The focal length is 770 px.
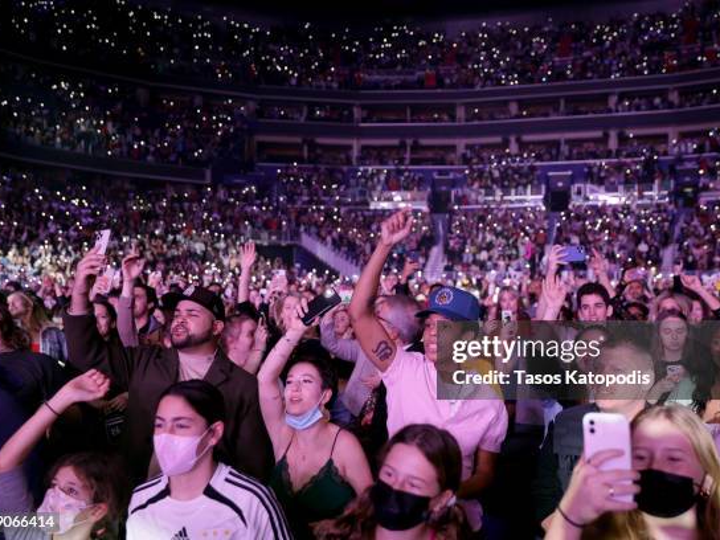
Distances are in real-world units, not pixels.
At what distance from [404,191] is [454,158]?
6.83m

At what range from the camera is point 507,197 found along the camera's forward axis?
35.0m

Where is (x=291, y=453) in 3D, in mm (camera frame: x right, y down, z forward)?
(-310, 835, 3509)

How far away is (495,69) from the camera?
44148 millimetres

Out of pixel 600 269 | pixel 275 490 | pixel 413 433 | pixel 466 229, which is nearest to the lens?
pixel 413 433

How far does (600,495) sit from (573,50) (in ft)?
150

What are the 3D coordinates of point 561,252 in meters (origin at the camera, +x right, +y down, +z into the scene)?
(1.44, -0.13, 5.50)

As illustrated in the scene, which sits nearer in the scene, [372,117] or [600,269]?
[600,269]

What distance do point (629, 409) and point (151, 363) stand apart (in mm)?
2434

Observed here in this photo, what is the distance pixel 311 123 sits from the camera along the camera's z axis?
42.3m

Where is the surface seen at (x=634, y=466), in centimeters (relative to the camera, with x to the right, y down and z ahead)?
(79, 57, 222)

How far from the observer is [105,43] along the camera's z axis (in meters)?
36.8

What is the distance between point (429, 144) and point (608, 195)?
42.9ft

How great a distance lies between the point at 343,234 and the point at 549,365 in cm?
2619

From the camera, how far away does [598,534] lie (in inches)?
87.7

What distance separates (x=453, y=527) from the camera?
2.53m

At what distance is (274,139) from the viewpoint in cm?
4259

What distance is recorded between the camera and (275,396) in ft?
12.3

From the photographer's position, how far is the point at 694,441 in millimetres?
2261

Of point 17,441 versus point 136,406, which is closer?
point 17,441

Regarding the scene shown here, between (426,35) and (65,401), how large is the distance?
48.8 m

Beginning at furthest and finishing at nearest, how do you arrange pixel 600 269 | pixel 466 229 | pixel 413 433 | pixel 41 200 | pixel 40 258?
pixel 466 229, pixel 41 200, pixel 40 258, pixel 600 269, pixel 413 433

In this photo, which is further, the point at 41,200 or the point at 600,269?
the point at 41,200
